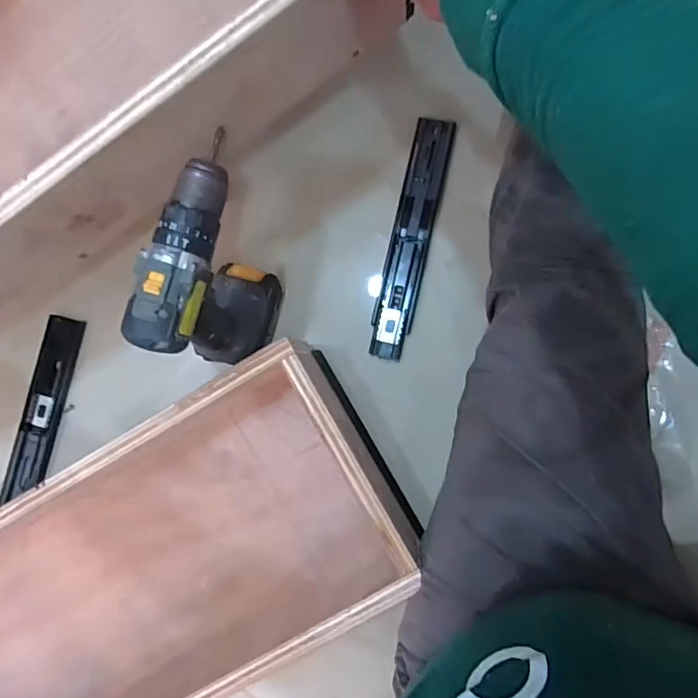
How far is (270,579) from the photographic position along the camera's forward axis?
56.4cm

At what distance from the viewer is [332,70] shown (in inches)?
17.83

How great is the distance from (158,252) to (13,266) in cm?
14.4

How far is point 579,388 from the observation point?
0.417m

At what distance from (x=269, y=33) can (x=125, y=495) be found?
489mm

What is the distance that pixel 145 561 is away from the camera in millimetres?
578

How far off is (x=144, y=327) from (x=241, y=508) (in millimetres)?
268

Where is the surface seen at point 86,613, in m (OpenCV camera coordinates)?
(-0.302, 0.305, 0.589)

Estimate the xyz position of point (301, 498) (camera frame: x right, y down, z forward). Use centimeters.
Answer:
(-5.3, 16.7, 56.7)

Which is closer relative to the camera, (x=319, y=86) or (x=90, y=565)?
(x=319, y=86)

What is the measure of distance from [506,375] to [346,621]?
261 mm

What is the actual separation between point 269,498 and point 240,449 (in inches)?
2.48

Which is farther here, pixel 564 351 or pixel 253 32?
pixel 564 351

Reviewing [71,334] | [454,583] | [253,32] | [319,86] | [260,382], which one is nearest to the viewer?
[253,32]

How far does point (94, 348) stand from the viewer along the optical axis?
2.055 ft

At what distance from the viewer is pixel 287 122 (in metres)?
0.629

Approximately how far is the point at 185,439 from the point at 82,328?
0.201 metres

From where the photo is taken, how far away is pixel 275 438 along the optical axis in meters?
0.572

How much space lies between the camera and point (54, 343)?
0.635 meters

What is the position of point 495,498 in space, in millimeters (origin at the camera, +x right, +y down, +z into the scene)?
(120, 123, 419)

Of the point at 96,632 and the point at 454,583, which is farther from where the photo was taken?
the point at 96,632

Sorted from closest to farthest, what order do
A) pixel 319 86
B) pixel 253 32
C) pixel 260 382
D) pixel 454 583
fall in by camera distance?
pixel 253 32, pixel 454 583, pixel 319 86, pixel 260 382

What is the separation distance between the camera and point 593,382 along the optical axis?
0.416 metres
